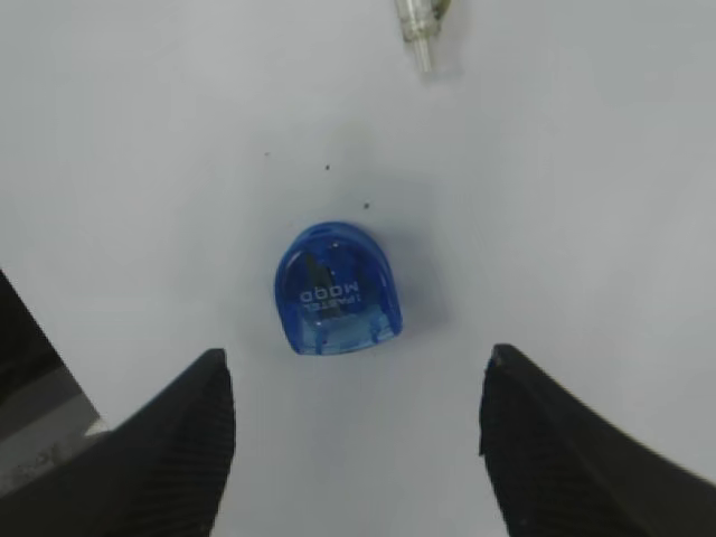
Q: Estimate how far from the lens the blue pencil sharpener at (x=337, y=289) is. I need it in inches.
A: 6.5 in
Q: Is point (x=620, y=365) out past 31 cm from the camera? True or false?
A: false
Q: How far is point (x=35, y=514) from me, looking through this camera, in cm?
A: 6.3 cm
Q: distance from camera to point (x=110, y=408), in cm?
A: 20.1 cm
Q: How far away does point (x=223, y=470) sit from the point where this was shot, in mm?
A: 110 mm
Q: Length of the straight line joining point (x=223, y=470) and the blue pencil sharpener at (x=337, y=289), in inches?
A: 2.6 in
